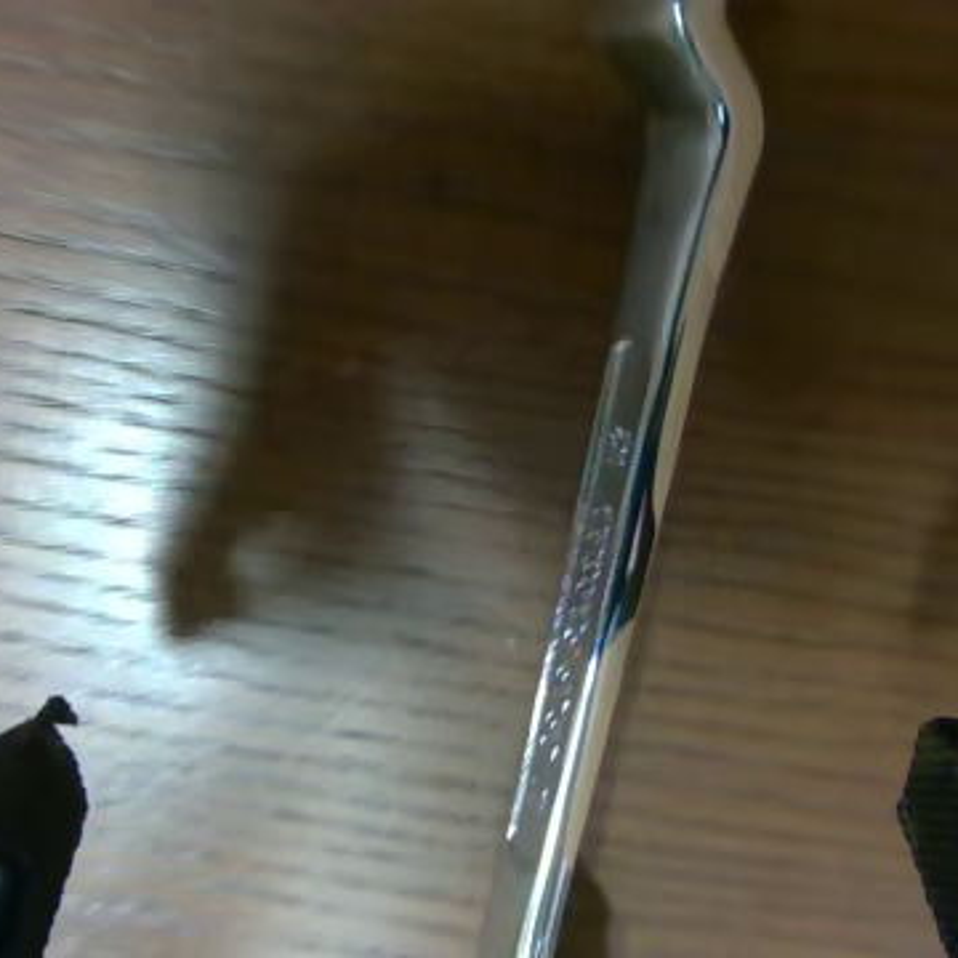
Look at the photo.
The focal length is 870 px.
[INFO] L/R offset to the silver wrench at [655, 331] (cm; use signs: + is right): 2
